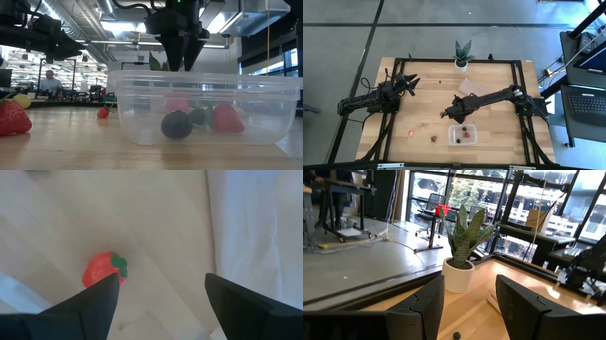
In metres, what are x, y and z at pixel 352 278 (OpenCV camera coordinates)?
(-1.201, 0.255, 1.761)

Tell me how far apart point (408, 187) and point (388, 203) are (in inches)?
35.56

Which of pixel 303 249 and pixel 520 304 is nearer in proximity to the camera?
pixel 520 304

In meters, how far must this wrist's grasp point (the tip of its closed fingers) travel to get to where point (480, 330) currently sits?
0.271

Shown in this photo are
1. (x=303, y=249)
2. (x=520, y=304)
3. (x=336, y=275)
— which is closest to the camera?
(x=520, y=304)

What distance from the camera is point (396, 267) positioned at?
225.4 cm

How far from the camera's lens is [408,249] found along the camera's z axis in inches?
117.24

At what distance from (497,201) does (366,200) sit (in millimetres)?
3488

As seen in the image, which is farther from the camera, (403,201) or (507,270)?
(403,201)

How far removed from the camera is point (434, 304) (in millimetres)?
77

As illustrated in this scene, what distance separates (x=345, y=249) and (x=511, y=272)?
2.658m

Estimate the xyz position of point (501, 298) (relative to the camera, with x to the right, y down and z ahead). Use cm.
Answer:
(2.8, 2.5, 9.3)

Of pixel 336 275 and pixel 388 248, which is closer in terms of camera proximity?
pixel 336 275

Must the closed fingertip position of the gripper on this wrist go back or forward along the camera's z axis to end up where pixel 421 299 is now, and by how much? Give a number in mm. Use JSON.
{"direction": "back", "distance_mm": 40}

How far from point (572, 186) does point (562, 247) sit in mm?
449

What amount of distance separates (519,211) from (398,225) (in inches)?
131.84

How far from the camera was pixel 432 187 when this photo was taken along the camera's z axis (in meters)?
4.248

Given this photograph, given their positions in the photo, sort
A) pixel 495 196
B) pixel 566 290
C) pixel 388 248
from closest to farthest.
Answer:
pixel 566 290, pixel 388 248, pixel 495 196

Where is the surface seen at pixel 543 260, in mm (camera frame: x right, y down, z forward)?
(564, 26, 983)

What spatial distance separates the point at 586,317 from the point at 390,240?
138.39 inches

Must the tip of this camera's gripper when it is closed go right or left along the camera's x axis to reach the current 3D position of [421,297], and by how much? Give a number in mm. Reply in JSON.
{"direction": "left", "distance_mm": 26}

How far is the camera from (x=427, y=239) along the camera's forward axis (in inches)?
151.11

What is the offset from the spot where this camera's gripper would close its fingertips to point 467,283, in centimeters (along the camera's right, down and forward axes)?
(2.4, 6.1, 34.2)

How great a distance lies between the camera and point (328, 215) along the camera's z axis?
2959 mm

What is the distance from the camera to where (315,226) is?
2.804 m

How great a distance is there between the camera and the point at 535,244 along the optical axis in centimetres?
100.6

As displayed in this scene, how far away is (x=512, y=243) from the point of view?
3.121 metres
